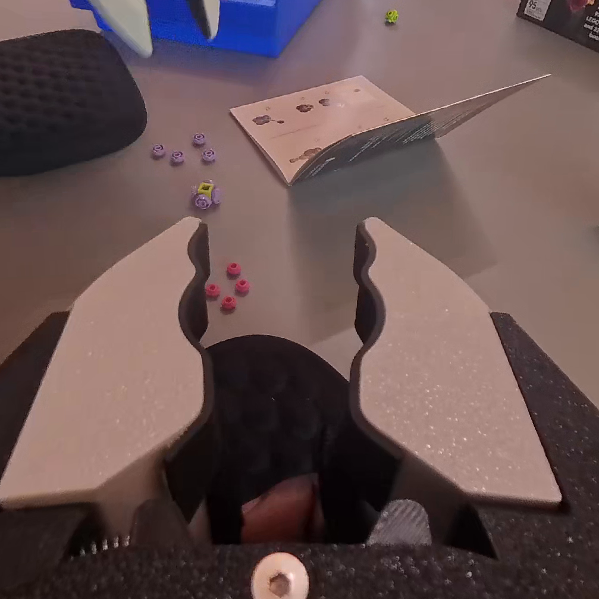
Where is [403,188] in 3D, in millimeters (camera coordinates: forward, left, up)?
(304, -67, 74)

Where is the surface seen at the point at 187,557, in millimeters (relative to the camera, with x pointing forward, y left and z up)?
(55, 12, -28)

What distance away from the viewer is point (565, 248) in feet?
0.900

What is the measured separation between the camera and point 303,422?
19.1 centimetres

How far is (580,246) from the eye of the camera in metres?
0.275

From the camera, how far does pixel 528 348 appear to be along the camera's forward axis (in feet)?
0.288

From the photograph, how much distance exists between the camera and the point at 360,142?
0.251m

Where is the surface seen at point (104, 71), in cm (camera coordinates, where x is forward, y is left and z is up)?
(35.8, 15.3, 18.1)

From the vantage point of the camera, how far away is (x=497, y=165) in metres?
0.319

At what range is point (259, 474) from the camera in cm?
17.9

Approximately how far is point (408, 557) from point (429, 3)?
56.0cm

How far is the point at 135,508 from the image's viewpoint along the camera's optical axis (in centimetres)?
6.8

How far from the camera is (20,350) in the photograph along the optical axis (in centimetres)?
8.3
